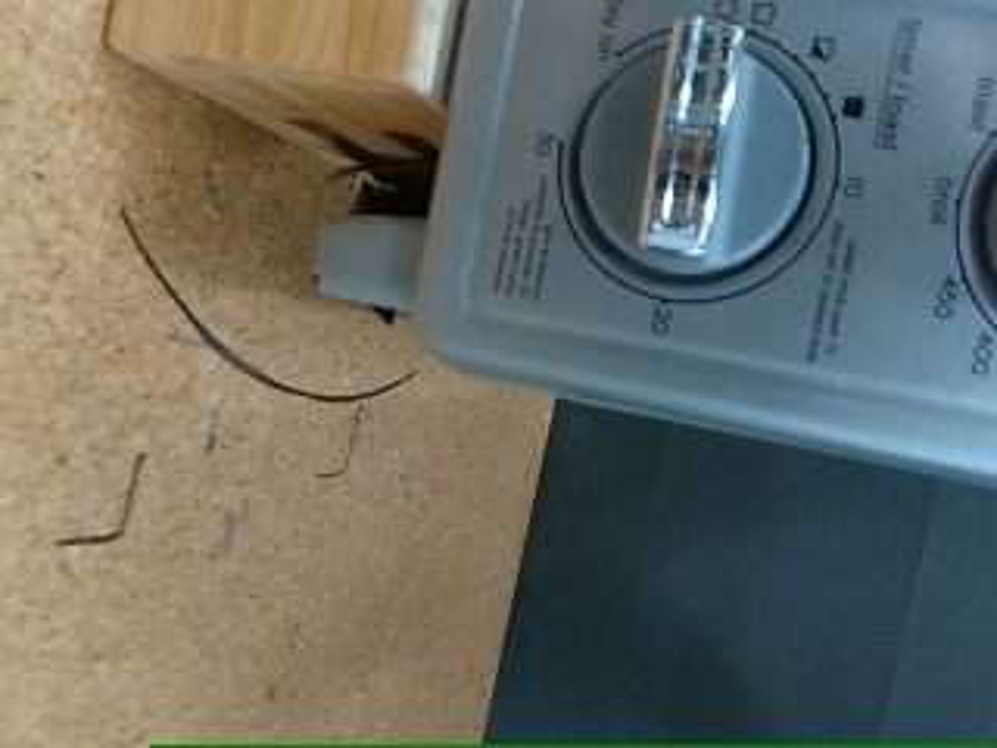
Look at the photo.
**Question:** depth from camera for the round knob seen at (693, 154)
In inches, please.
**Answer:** 5.2 inches

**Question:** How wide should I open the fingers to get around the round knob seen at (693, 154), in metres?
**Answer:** 0.035 metres

